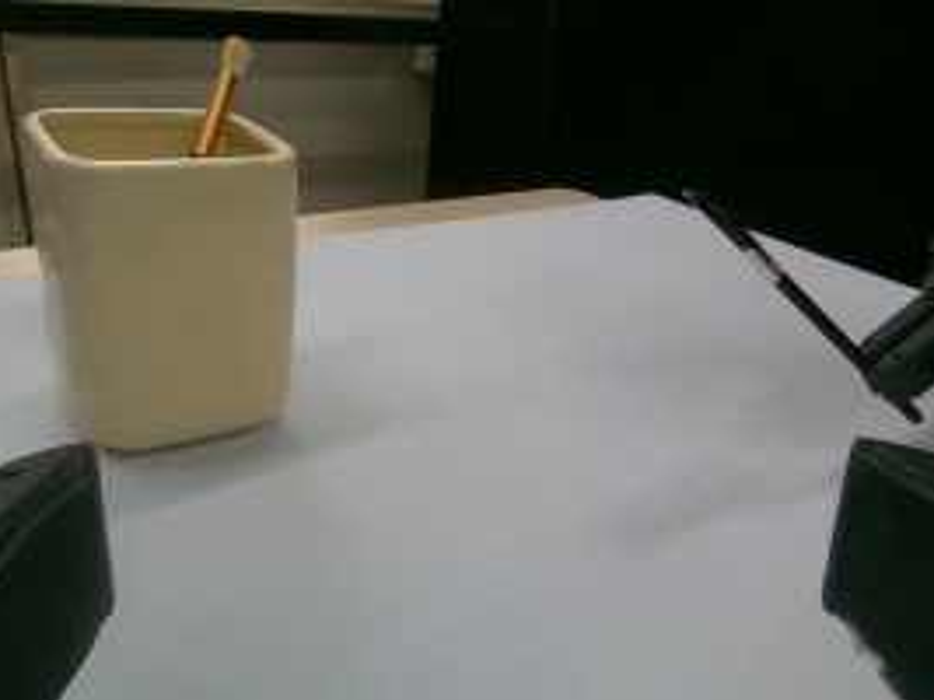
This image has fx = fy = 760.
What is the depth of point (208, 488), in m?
0.278
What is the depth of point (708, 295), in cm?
49.3
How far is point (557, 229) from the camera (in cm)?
58.4
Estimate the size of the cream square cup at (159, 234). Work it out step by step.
Real size ≈ 13.3 cm
Edge pixels: (159, 110), (159, 446)
Apparent size = 446 - 110 = 336 px
